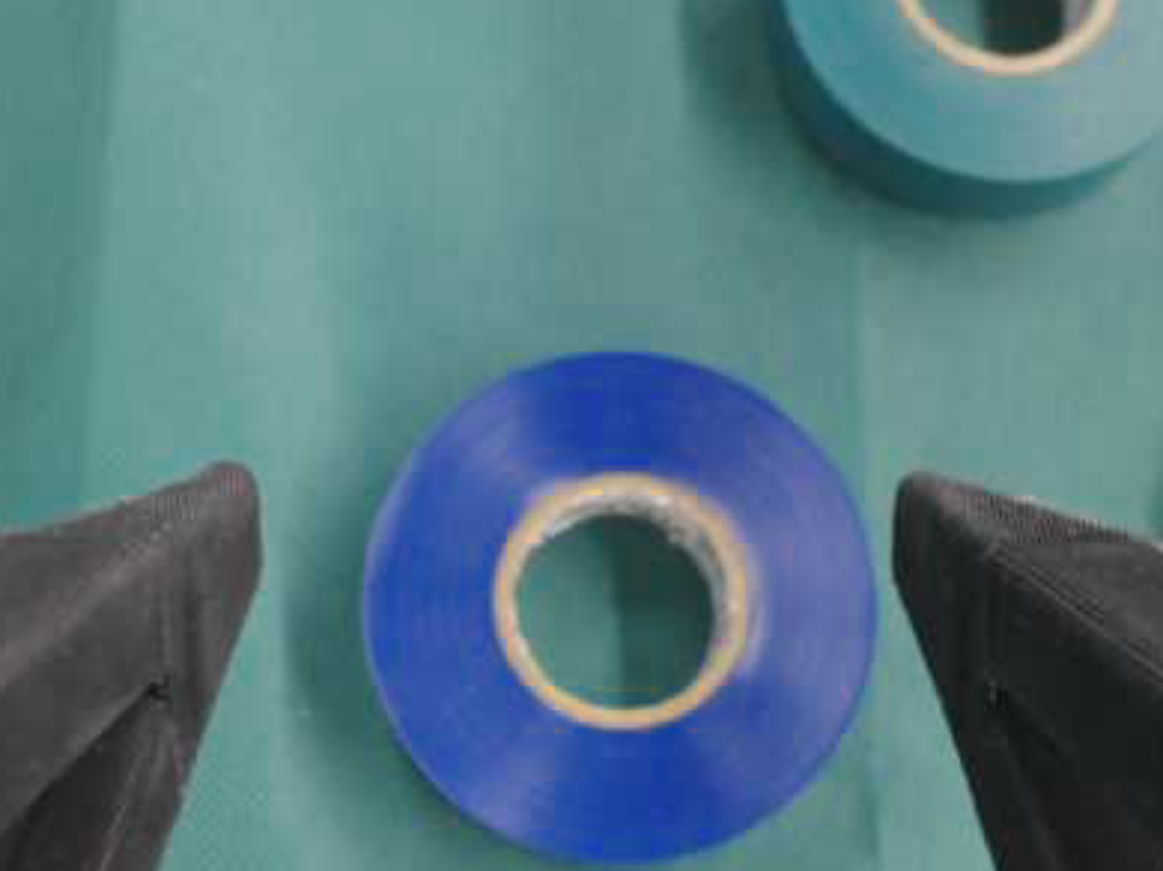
A grasp on the blue roll at pixel 597,434 requires a jaw opening of about three inches.
From the viewpoint of this photo, the blue roll at pixel 597,434 is eleven inches away.
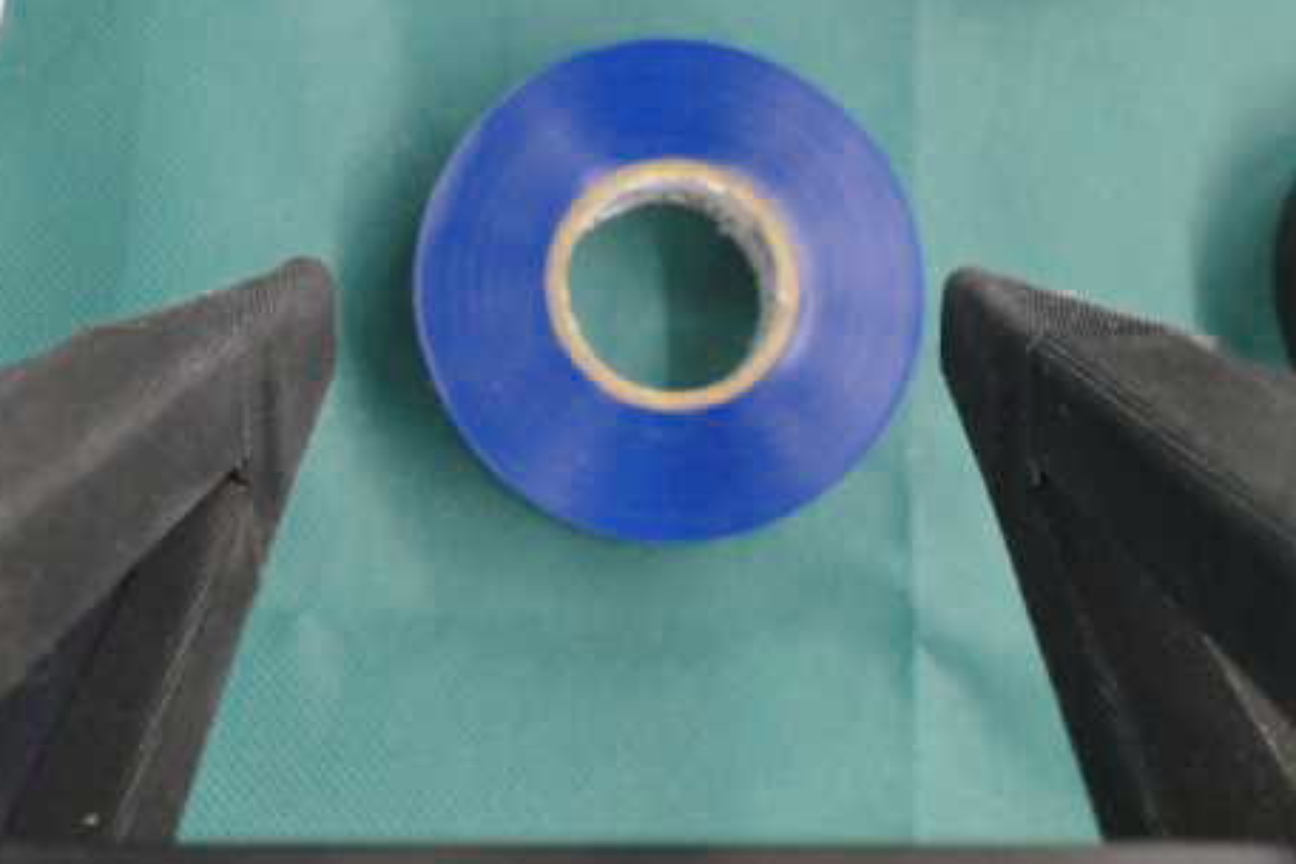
From the viewpoint of this photo, the blue roll at pixel 709,129 is ten inches away.
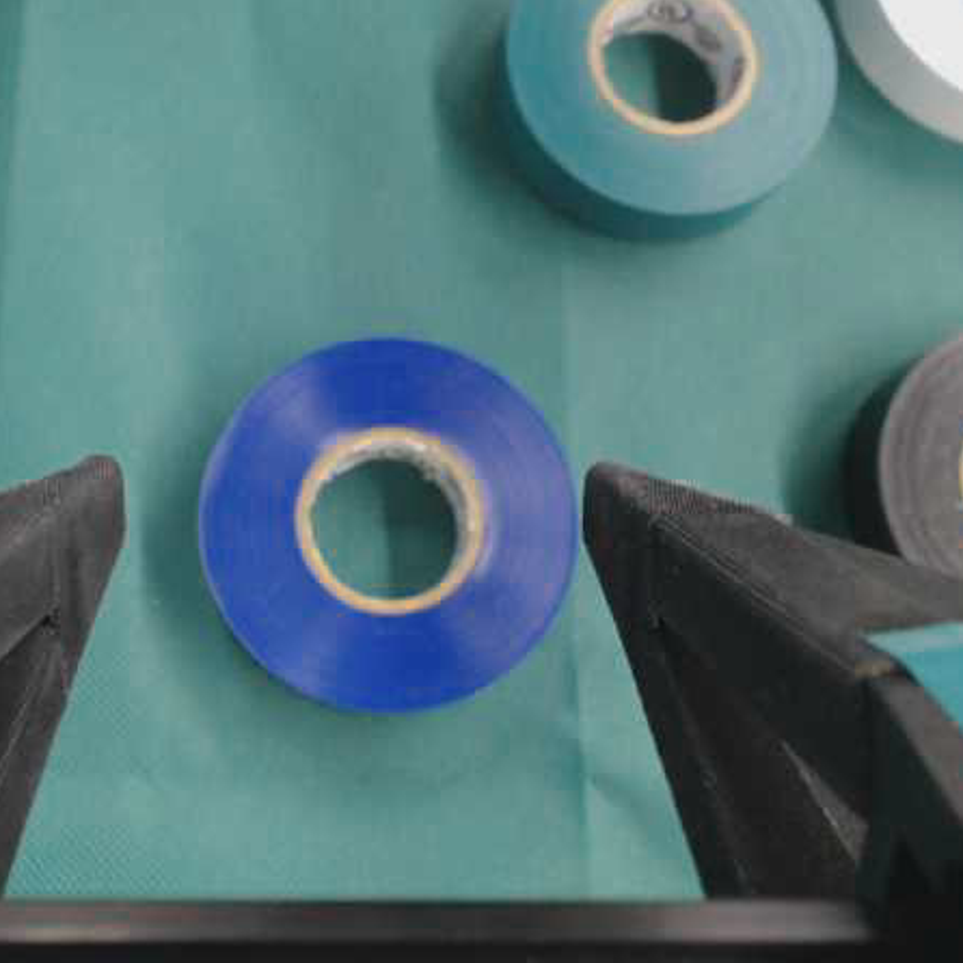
From the viewpoint of this photo, the blue roll at pixel 359,402 is eleven inches away.
